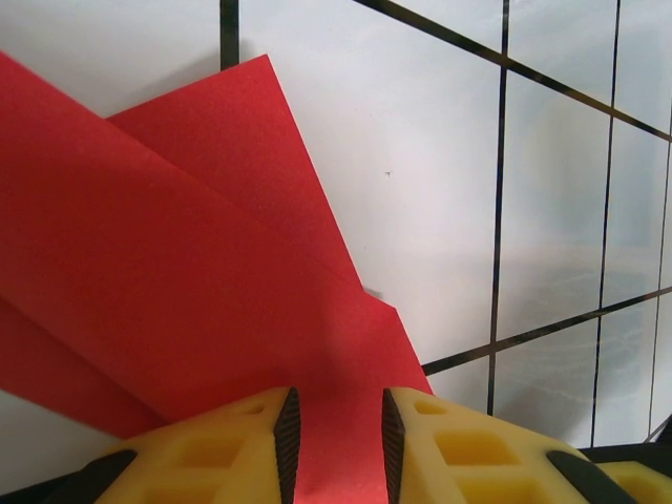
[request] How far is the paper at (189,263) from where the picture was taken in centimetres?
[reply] 7.6 centimeters
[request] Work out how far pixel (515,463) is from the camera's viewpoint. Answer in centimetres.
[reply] 6.1 centimeters
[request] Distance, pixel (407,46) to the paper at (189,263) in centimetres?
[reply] 8.3 centimeters
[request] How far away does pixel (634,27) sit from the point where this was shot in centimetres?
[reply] 21.3 centimeters
